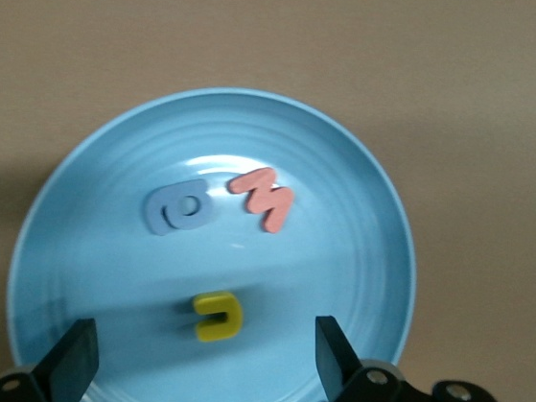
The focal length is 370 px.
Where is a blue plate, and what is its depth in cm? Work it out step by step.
Position in the image: (209, 262)
Edges: (14, 251), (413, 251)
Size in pixels = 413 - 14 = 399 px
Real size ≈ 19.1 cm
Depth = focal length × real size / size in pixels = 370 × 19.1 / 399 = 17.7 cm
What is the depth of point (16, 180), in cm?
17.8
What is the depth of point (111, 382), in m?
0.182
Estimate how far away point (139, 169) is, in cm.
18.0
